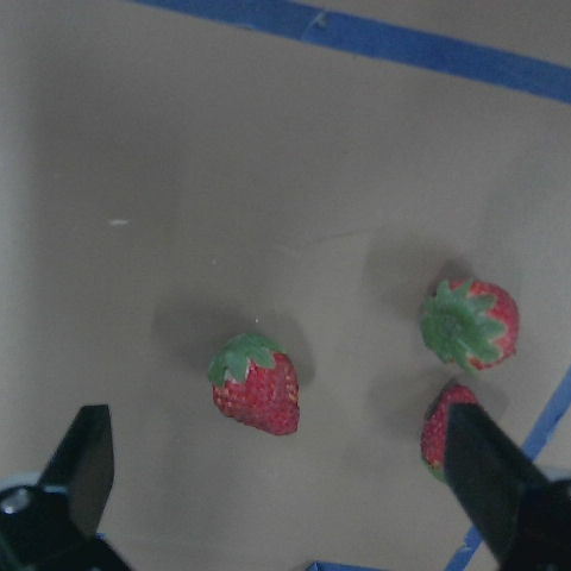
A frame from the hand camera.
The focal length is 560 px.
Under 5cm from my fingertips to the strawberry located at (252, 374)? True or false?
True

